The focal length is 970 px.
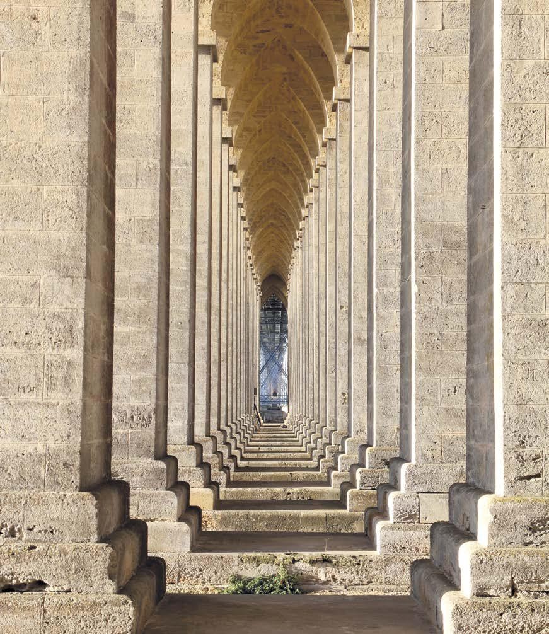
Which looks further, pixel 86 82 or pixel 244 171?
pixel 244 171

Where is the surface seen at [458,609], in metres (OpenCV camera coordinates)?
(1.06, 1.68, 5.59)

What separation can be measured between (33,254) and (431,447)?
4.80 metres

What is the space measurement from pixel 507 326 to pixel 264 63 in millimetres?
19342

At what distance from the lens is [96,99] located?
20.1 feet

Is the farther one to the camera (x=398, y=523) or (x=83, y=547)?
(x=398, y=523)

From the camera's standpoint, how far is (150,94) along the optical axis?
31.8ft

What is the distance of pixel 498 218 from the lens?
5918 millimetres

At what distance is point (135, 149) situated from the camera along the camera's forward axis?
9.65m

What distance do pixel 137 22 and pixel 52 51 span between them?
4.01m

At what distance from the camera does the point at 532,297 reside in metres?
5.84

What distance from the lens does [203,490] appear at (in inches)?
491

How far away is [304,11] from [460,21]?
11674 mm

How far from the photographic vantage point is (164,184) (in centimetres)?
984

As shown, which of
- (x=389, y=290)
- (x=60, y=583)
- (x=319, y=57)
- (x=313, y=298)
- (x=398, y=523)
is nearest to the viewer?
(x=60, y=583)

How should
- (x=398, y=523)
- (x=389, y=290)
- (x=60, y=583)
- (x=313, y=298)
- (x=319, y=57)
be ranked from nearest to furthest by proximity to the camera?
(x=60, y=583) → (x=398, y=523) → (x=389, y=290) → (x=319, y=57) → (x=313, y=298)

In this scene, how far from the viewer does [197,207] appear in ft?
52.2

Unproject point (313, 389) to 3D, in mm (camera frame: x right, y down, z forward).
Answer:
(1111, 2053, 27656)

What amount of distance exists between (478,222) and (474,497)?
1.78m

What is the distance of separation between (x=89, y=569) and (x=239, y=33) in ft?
56.3

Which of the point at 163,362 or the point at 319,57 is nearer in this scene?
the point at 163,362

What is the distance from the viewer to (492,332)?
19.7 feet

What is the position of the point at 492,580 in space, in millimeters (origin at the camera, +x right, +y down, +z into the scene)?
(1262, 1522, 5625)
